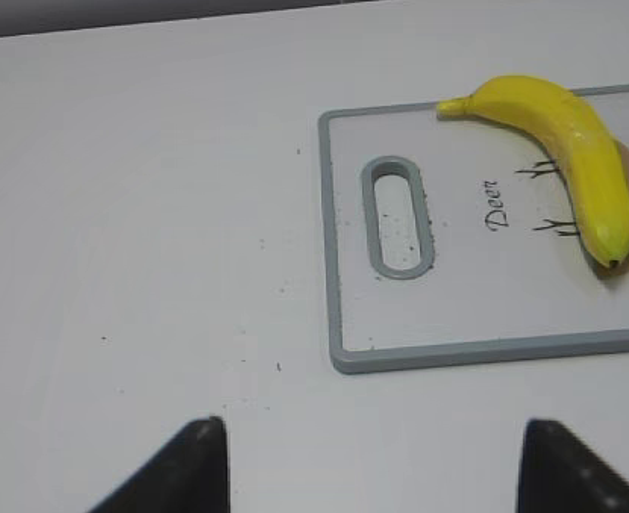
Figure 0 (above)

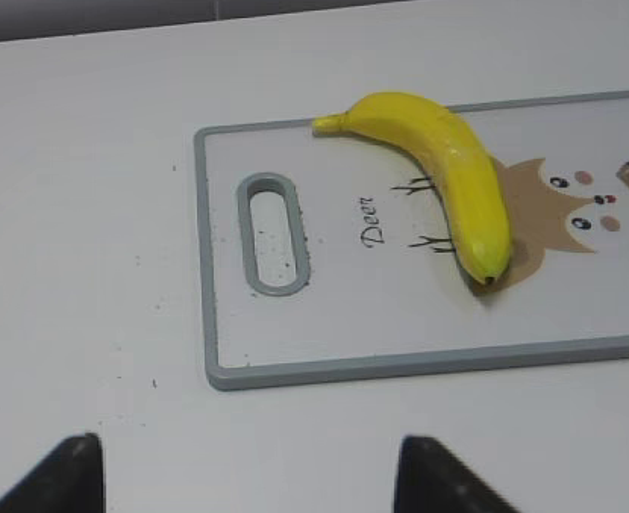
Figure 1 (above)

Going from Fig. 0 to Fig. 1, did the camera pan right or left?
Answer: Right
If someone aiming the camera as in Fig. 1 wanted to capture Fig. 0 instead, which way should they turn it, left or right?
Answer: Left
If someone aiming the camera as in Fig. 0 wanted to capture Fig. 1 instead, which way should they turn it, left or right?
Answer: Right
